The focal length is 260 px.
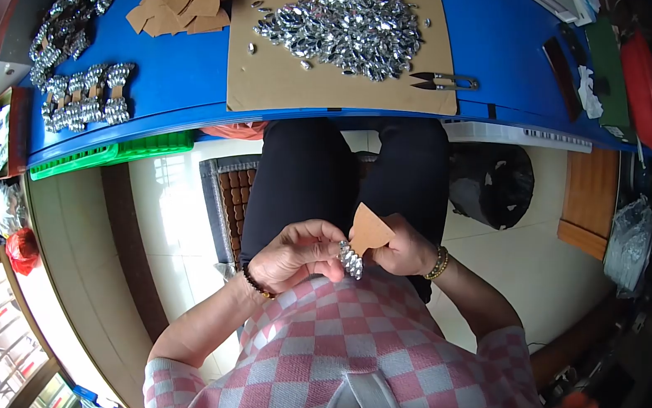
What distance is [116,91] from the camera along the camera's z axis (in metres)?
0.233

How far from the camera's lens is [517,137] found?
1.420 ft

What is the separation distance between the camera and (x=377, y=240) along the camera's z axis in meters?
0.249

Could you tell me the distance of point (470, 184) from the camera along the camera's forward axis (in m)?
0.738

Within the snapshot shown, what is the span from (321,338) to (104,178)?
4.121 ft

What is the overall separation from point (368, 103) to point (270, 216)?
249 mm

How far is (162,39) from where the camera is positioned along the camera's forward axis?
0.777ft

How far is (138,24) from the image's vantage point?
0.217 m

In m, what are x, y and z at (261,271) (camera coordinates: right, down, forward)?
(-0.071, 0.075, 0.270)

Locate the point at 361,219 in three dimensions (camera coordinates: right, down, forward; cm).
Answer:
(3.6, 1.5, 25.8)

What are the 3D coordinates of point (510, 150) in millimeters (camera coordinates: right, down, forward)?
(693, -193, 754)

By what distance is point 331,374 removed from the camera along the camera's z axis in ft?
0.551

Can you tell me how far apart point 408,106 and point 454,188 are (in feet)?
2.189

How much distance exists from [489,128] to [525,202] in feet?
1.444

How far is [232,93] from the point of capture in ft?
0.867

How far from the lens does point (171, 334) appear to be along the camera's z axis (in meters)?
0.250

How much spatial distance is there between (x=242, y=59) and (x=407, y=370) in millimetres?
364

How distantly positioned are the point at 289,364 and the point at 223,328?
14.2cm
